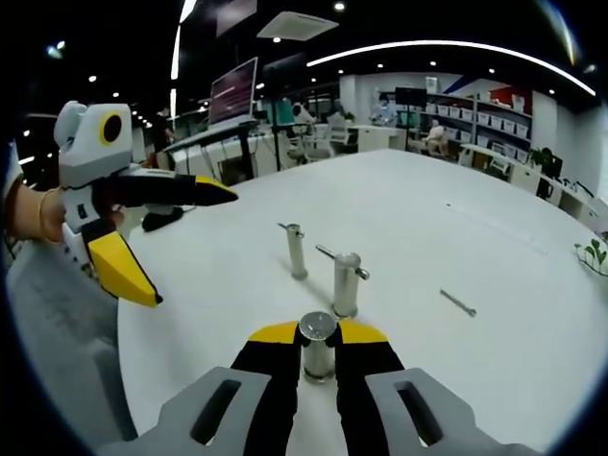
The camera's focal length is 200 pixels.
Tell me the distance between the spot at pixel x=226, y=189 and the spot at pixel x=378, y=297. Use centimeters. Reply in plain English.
I get 18.4cm.
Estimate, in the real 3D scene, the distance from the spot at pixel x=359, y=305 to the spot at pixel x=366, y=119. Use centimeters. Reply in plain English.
Somewhere around 611.1cm.
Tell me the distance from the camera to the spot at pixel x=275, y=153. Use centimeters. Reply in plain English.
Maybe 205.8cm.
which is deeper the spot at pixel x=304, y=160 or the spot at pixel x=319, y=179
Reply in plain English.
That would be the spot at pixel x=304, y=160.
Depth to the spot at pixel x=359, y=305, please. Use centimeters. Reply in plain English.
I'd estimate 17.8cm.
